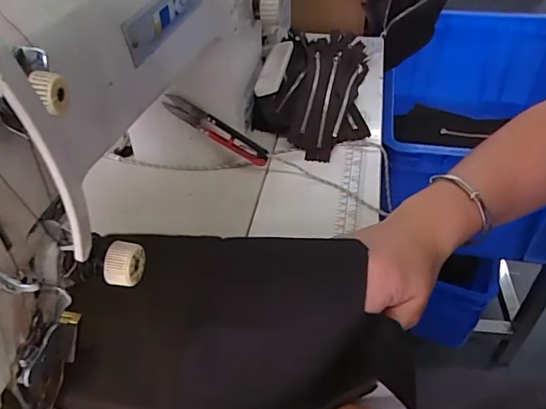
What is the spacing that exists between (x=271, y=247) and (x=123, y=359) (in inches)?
4.80

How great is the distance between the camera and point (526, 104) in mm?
1062

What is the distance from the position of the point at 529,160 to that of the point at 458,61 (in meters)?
0.629

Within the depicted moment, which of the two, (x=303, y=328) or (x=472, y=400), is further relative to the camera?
(x=472, y=400)

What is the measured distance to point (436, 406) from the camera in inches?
17.80

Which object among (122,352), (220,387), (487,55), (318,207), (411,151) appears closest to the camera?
(220,387)

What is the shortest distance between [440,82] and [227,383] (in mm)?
873

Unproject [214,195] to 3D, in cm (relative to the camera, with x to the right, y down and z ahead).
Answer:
(-5.7, -0.9, 45.8)

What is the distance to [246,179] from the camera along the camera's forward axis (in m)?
0.471

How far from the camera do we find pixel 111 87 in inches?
9.21

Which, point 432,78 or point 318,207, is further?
point 432,78

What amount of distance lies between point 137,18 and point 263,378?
0.216 metres

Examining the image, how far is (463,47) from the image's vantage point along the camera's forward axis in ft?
3.074

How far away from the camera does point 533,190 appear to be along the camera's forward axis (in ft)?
1.352

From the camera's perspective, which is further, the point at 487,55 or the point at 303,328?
the point at 487,55

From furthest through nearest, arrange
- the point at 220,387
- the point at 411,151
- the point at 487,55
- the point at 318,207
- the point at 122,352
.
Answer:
1. the point at 487,55
2. the point at 411,151
3. the point at 318,207
4. the point at 122,352
5. the point at 220,387

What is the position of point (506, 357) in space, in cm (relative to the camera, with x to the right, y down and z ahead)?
(54.1, 35.4, 108.7)

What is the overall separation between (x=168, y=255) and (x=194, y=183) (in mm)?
126

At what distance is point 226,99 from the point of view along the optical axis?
0.441 meters

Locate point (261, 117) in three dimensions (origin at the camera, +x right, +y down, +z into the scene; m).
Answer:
(-0.012, -0.095, 0.510)

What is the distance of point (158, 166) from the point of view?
0.477m

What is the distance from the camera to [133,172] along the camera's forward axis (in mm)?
471

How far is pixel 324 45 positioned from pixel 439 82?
44.6 centimetres
